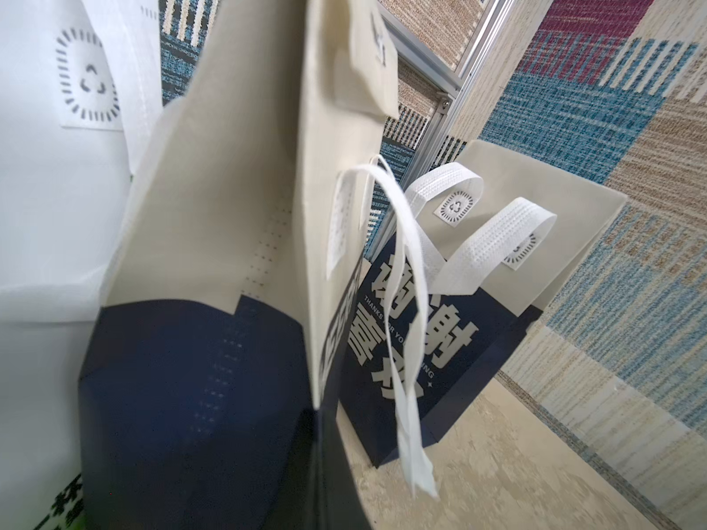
the spot at 610,460 distance to camera = 19.9 in.
the spot at 492,251 depth (from camera) = 8.0 in.
closer to camera (the spot at 442,327 vs the spot at 659,210) = The spot at 442,327.
closer to camera (the spot at 484,57 vs the spot at 475,349) = The spot at 475,349.
